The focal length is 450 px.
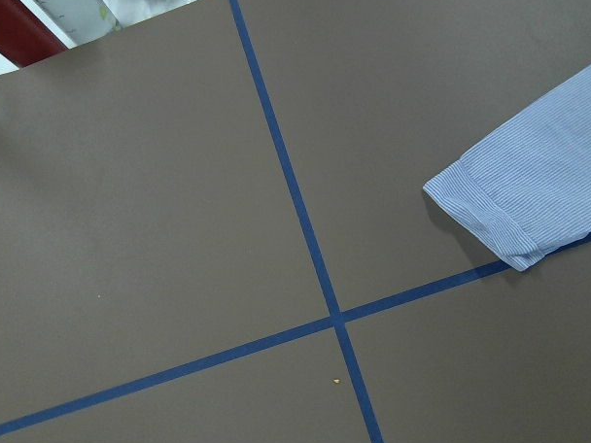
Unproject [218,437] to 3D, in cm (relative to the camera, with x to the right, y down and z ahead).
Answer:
(-6.9, 19.4, 40.3)

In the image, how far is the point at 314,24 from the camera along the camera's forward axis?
503 mm

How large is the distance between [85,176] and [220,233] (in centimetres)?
17.3

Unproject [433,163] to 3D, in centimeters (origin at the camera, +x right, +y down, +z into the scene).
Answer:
(13.4, -5.6, 43.9)

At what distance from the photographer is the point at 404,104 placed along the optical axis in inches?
18.13

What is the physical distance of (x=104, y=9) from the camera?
2.087 ft

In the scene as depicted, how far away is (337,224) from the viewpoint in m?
0.44

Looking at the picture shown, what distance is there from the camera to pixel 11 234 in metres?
0.49

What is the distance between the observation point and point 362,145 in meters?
0.46

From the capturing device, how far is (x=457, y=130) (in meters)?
0.44

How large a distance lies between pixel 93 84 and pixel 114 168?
0.378 feet

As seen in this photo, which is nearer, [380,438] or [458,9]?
[380,438]

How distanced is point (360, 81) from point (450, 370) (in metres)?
0.30

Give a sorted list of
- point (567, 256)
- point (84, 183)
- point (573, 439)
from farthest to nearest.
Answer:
point (84, 183) → point (567, 256) → point (573, 439)

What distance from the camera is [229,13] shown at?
1.726 feet

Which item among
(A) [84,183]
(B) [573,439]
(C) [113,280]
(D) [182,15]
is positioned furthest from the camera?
(D) [182,15]

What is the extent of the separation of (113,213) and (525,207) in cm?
40.8

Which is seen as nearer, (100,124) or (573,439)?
(573,439)

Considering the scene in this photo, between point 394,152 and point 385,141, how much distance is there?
15 mm

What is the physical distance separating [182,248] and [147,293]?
5.6 centimetres

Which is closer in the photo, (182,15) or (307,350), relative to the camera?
(307,350)

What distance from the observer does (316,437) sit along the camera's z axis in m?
0.39

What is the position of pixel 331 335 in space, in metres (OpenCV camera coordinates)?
(0.033, 0.104, 0.411)
